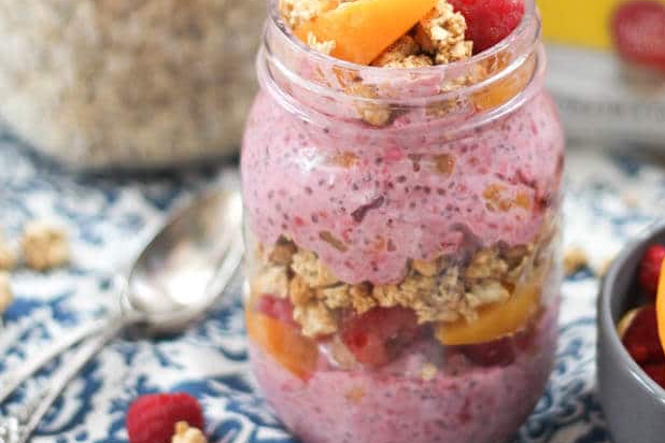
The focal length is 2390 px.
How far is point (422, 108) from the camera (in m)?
0.578
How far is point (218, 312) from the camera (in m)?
0.694
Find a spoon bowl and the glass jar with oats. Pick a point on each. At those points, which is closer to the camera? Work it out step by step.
Spoon bowl: at (185, 263), depth ≈ 70.2 cm
Glass jar with oats: at (404, 210), depth ≈ 58.3 cm
Comparison: 58.3 < 70.2
Closer: glass jar with oats
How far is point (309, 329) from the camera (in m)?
0.602
